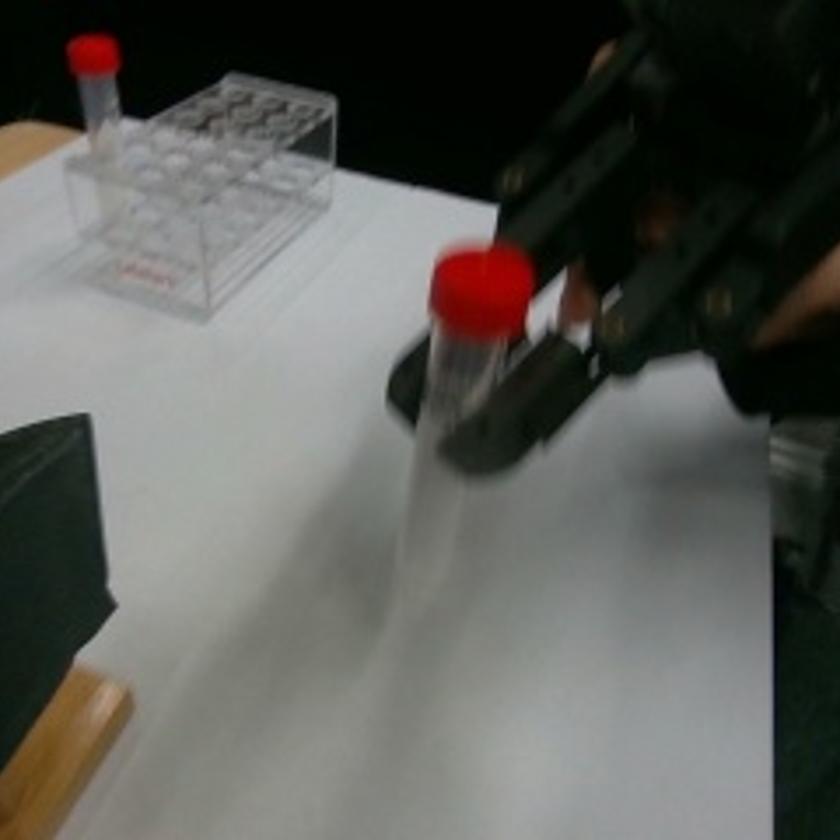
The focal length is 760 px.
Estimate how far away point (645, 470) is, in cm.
34.9
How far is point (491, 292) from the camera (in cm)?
15.4
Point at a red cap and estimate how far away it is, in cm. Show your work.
Location: (484, 271)
Edges: (432, 290), (533, 290)
Size in pixels = 533 - 432 = 101 px
Actual size ≈ 2.1 cm
Depth = focal length · actual size / size in pixels = 760 · 2.1 / 101 = 15.8 cm
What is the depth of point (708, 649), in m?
0.280
